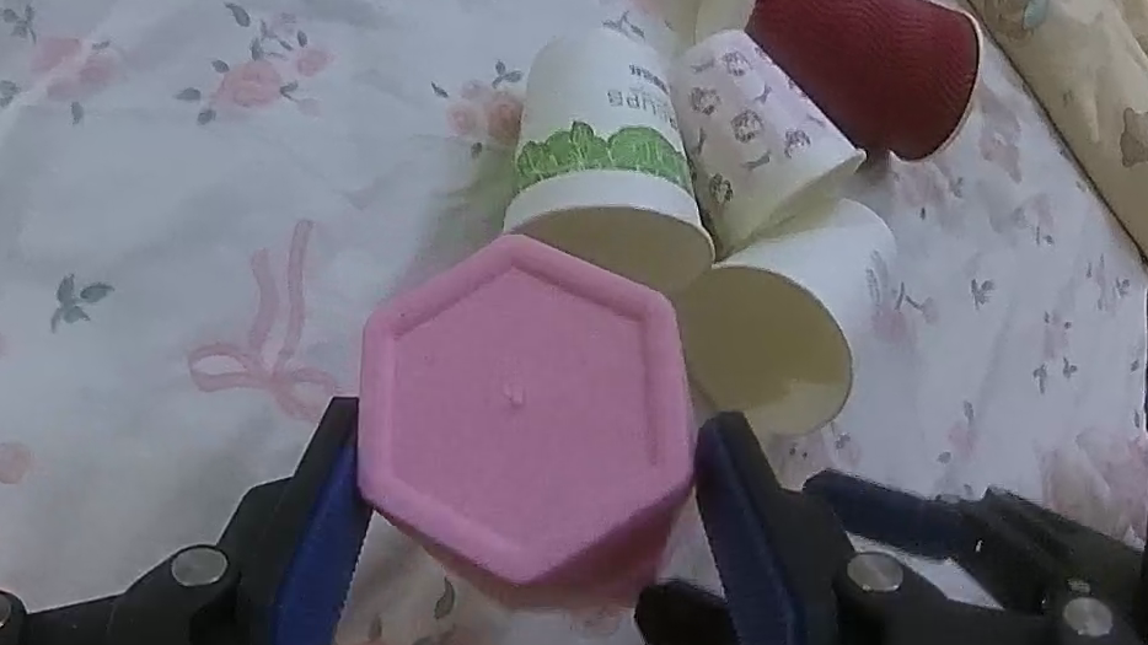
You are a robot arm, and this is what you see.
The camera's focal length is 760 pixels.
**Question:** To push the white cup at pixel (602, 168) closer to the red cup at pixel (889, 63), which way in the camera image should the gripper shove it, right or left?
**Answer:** right

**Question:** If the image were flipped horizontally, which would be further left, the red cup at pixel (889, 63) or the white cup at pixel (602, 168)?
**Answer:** the red cup

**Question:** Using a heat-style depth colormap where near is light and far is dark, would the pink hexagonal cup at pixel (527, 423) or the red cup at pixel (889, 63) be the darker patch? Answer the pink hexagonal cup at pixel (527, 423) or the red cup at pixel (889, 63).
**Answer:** the red cup

